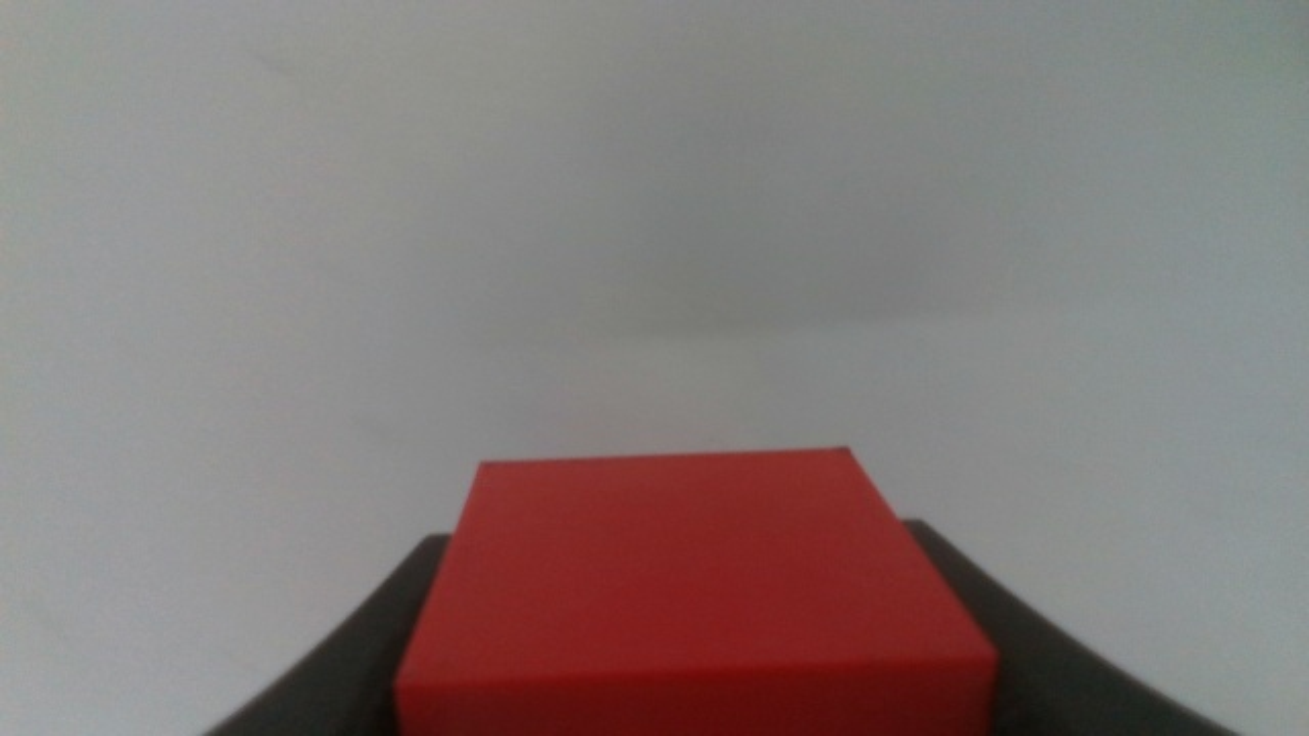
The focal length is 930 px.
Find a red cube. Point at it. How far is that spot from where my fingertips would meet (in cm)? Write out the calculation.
Where the fingertips would meet: pixel (684, 609), depth ≈ 11.9 cm
Red cube: pixel (680, 593), depth ≈ 9.6 cm
Ahead = object depth − fingertip depth = 9.6 − 11.9 = -2.3 cm
Right of the fingertips ≈ -0.1 cm
Down from the fingertips ≈ -0.8 cm
Total distance = √(ahead² + right² + down²) = √((-2.3)² + (-0.1)² + (-0.8)²) = 2.4 cm
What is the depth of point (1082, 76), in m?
0.176
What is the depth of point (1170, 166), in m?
0.181
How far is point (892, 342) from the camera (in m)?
0.182
